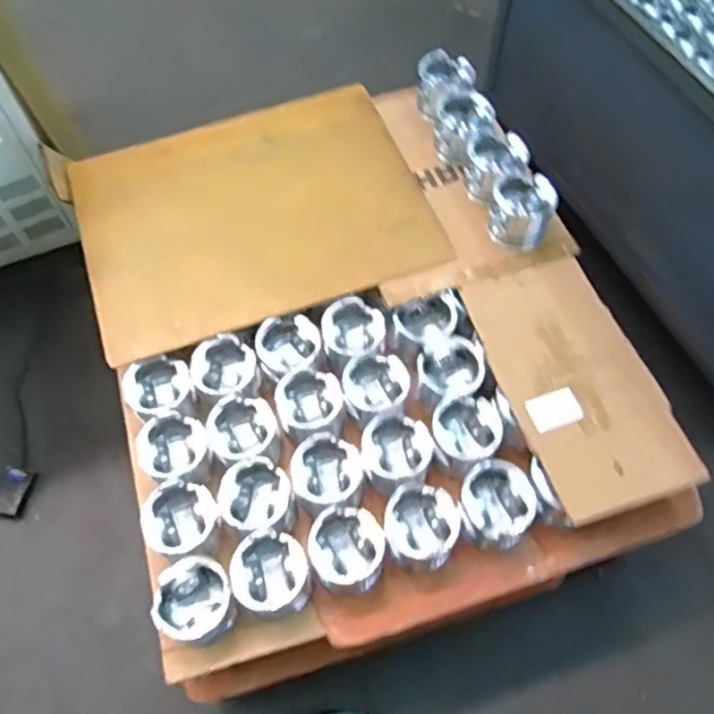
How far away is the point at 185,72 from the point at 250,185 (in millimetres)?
1100

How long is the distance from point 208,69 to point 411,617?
6.365ft

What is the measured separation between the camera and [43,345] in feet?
5.326

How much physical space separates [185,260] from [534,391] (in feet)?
2.341

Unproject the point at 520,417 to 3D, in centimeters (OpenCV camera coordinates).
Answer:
(26.9, 10.0, 110.4)

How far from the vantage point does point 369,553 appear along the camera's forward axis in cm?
101.0

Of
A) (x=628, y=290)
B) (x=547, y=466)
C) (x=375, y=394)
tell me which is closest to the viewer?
(x=547, y=466)

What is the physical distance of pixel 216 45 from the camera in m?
2.273

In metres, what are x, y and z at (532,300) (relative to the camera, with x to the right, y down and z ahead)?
(0.308, -0.100, 1.174)

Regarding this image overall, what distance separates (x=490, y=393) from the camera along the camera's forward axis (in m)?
1.138

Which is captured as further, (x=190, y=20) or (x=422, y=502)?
(x=190, y=20)

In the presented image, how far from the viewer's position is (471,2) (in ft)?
7.614

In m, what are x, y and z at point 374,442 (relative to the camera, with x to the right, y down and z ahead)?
(0.028, 0.139, 1.089)

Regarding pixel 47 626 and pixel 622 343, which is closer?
pixel 622 343

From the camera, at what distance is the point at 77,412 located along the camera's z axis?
5.099 feet

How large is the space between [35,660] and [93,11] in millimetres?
1874

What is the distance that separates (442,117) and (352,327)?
0.474 metres

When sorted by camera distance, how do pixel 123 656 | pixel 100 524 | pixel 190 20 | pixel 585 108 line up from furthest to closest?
pixel 190 20, pixel 585 108, pixel 100 524, pixel 123 656

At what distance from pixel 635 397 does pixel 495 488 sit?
0.274 m

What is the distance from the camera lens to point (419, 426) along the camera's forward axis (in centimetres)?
110.6

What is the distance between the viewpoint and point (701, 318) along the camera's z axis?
1532 millimetres

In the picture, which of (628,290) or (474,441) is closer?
(474,441)

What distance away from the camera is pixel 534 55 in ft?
5.562
